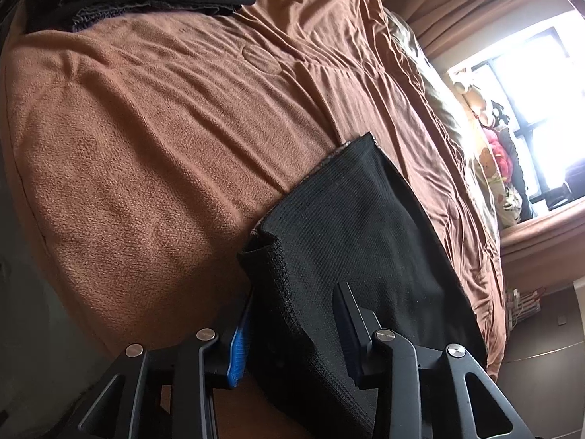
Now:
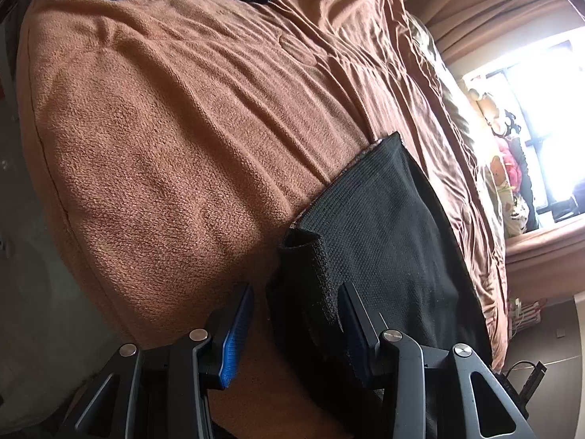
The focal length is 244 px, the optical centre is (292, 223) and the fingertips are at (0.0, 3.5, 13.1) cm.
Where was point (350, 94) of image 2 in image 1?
[316, 98]
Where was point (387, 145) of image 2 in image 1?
[356, 147]
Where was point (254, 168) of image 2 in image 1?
[203, 186]
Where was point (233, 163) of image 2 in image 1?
[184, 183]
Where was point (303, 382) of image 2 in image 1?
[261, 390]
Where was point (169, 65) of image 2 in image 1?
[125, 94]
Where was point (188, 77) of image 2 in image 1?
[145, 102]
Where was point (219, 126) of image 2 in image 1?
[171, 148]
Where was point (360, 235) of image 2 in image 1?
[321, 241]
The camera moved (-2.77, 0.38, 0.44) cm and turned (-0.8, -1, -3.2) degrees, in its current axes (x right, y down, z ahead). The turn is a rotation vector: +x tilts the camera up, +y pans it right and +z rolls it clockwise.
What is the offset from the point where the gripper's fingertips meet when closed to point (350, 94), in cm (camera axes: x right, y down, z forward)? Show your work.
In image 1: (316, 98)
Lens distortion: too large to triangulate
Estimated depth ≈ 25.3 cm
Right of the camera ≈ 6.8 cm
Down from the camera ≈ -15.2 cm
Offset = (right, down, depth) − fingertips = (6.8, -15.2, 25.3) − (0.0, 3.5, 13.1) = (6.8, -18.7, 12.2) cm
Between the fingers? no
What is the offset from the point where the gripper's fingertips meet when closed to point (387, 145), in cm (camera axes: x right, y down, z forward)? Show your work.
In image 1: (356, 147)
Lens distortion: too large to triangulate
Estimated depth ≈ 25.9 cm
Right of the camera ≈ 11.1 cm
Down from the camera ≈ -9.1 cm
Offset = (right, down, depth) − fingertips = (11.1, -9.1, 25.9) − (0.0, 3.5, 13.1) = (11.1, -12.6, 12.8) cm
Between the fingers? no
